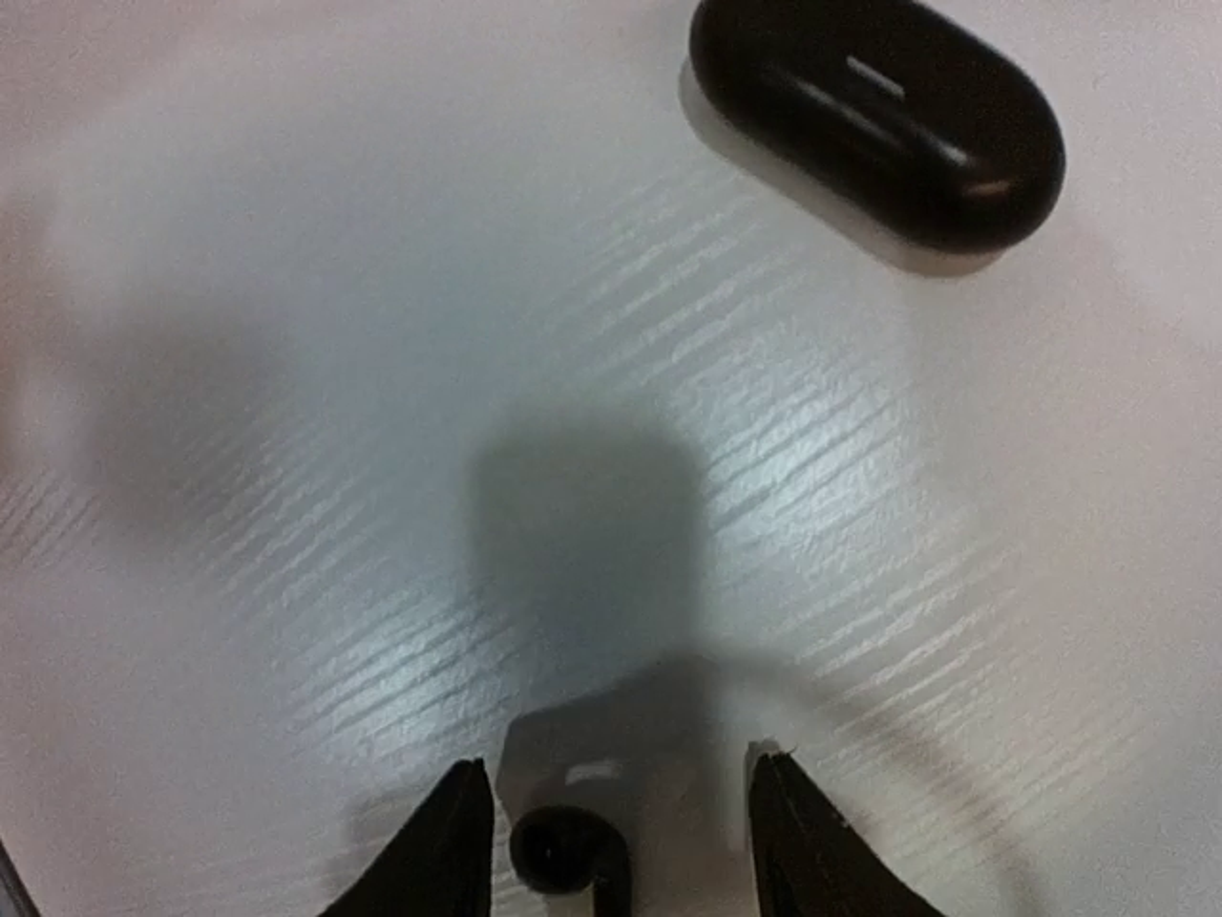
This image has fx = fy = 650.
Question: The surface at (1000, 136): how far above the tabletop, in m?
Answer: 0.020 metres

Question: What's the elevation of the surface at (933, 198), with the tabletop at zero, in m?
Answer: 0.017 metres

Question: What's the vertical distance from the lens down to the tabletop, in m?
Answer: 0.101 metres

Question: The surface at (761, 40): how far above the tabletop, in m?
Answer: 0.020 metres

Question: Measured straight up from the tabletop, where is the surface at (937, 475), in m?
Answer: 0.000 metres

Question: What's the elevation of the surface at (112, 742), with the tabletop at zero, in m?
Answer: 0.000 metres

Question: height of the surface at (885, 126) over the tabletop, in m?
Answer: 0.019 metres

